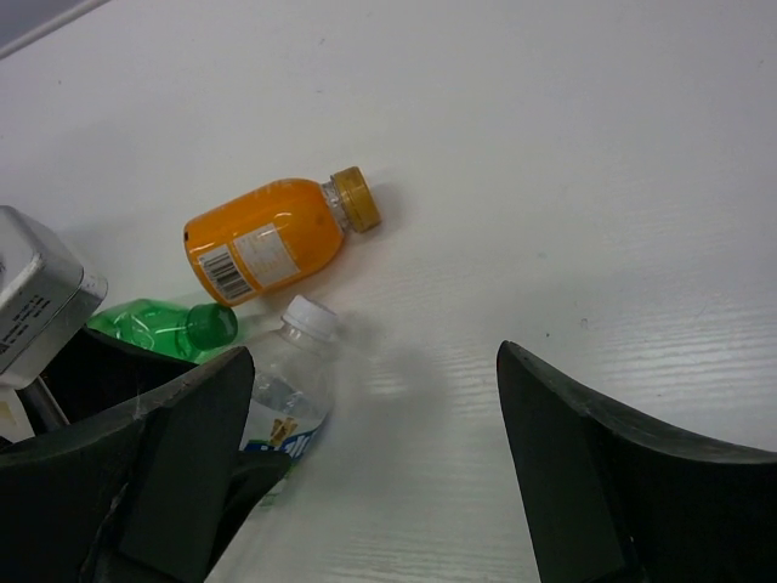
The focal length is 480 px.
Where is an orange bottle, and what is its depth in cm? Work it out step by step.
Position in the image: (273, 236)
Opposite edges: (195, 272), (369, 193)
Apparent size = sqrt((369 - 195)^2 + (272 - 193)^2) = 191 px
True size: about 11.7 cm
Depth = focal length * true size / apparent size = 480 * 11.7 / 191 = 29.4 cm
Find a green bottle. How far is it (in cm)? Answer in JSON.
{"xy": [165, 328], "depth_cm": 32.1}
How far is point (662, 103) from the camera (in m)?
0.277
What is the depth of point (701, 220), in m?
0.251
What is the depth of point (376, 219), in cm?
31.6
